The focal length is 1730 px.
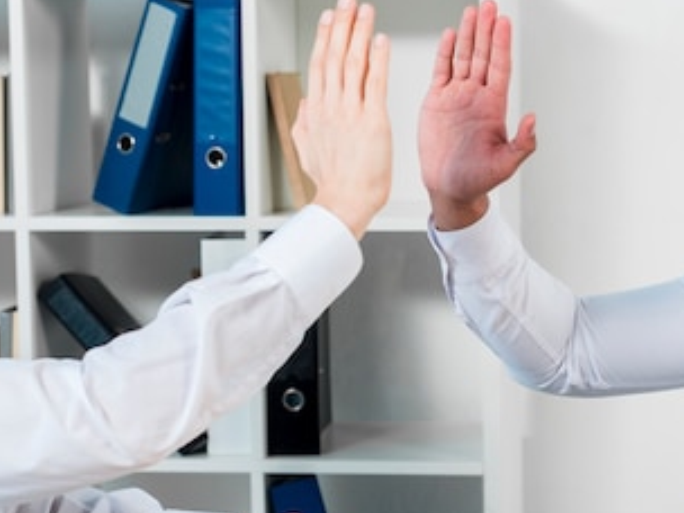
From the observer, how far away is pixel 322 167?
179 cm

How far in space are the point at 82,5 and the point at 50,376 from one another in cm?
179

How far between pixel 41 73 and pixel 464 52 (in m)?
1.32

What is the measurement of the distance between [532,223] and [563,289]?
3.30ft

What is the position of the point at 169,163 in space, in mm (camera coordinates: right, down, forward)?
(-320, -174, 3266)

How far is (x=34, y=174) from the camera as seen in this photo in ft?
10.5

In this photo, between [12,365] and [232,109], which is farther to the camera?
[232,109]

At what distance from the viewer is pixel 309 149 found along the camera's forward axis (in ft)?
5.87

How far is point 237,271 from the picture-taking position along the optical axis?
177 centimetres

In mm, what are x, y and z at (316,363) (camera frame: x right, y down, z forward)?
(-47, 196, 3179)

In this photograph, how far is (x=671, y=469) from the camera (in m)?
3.37

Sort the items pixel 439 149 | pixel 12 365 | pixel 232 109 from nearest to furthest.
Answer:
pixel 12 365, pixel 439 149, pixel 232 109

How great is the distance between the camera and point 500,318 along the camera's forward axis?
89.5 inches

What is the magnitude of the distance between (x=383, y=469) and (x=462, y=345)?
400 mm

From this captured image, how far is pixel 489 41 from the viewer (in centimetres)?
209

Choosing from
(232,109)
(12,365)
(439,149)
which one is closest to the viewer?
(12,365)

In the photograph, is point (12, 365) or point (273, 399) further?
point (273, 399)

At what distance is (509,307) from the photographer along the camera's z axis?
89.1 inches

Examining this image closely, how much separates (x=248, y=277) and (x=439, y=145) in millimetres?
458

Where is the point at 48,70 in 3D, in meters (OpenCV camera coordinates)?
(-0.54, -0.34, 3.25)

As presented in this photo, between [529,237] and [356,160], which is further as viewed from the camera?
[529,237]

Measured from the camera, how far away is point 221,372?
67.8 inches

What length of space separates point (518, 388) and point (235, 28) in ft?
2.94
